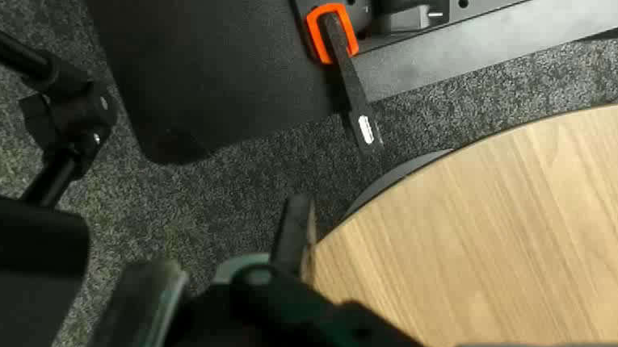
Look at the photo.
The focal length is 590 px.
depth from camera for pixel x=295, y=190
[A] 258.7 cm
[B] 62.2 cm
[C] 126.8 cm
[C]
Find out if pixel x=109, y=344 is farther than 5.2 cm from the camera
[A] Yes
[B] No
[A]
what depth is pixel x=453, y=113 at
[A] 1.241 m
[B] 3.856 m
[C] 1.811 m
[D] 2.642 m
[A]
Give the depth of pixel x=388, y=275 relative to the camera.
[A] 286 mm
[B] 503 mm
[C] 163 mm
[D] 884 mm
[B]
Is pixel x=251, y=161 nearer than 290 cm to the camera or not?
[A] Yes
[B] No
[A]
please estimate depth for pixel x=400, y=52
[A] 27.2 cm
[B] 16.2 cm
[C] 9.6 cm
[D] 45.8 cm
[D]
